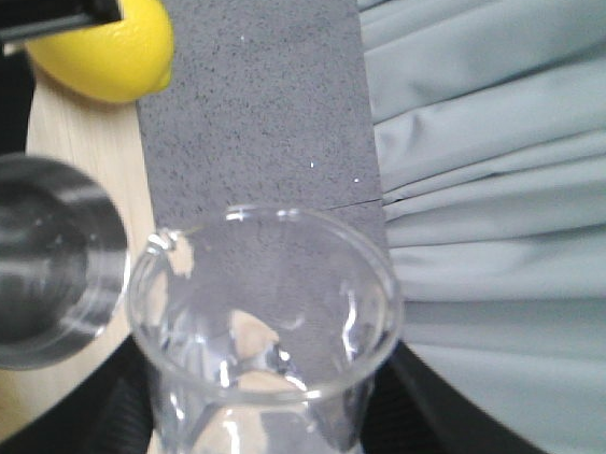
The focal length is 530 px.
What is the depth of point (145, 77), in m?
0.274
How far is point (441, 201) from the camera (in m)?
0.538
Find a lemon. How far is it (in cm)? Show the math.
Pixel: (116, 61)
Opposite edges: (69, 86), (166, 11)
Apparent span = √((166 − 69)² + (86 − 11)²) = 123 px
Real span ≈ 6.3 cm
Distance = focal length × real span / apparent span = 530 × 6.3 / 123 = 27.1 cm
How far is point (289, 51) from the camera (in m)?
0.483
